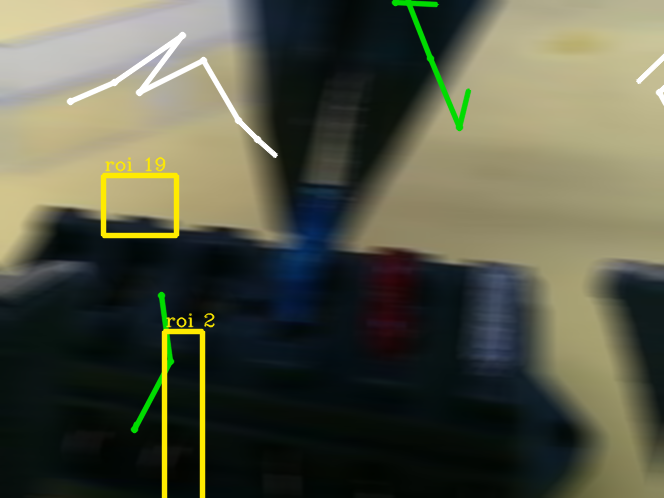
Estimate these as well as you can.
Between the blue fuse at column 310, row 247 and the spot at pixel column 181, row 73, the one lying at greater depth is the spot at pixel column 181, row 73.
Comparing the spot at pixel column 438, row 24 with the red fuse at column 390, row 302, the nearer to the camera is the spot at pixel column 438, row 24.
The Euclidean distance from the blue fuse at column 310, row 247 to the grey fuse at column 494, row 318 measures 30 millimeters.
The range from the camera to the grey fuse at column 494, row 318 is 118 millimeters.
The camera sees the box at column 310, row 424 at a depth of 114 millimeters.
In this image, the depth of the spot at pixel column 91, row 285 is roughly 128 millimeters.
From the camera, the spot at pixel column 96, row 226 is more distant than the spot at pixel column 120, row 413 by 22 millimeters.
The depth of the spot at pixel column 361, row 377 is 111 millimeters.
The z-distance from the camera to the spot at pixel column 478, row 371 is 113 millimeters.
